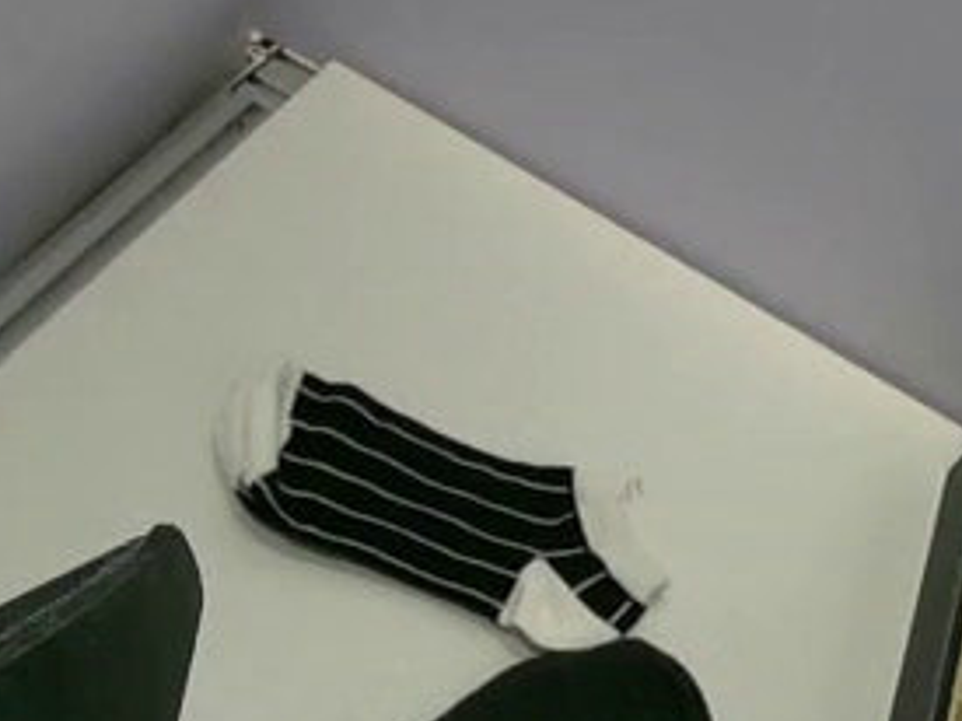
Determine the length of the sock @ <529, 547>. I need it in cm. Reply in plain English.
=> From one end to the other, the sock @ <529, 547> is roughly 19 cm.
